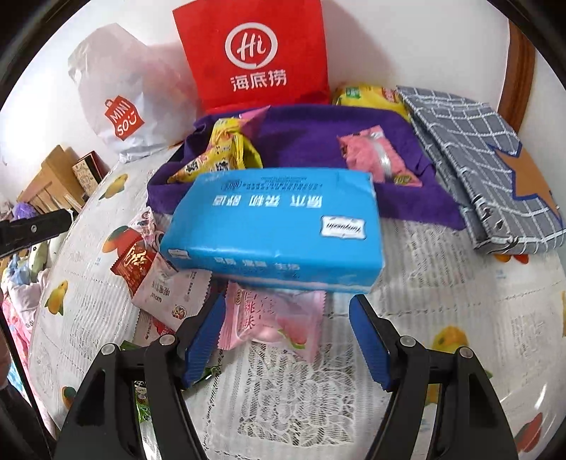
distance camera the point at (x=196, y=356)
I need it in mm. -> About 72 mm.
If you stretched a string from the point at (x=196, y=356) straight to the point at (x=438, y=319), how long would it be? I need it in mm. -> About 169 mm.
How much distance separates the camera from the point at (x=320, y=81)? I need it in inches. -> It's about 10.5 in away.
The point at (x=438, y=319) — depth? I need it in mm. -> It's 134 mm away.
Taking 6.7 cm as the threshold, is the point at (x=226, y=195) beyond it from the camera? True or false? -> True
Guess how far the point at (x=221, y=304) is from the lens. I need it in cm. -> Maybe 10.9 cm.
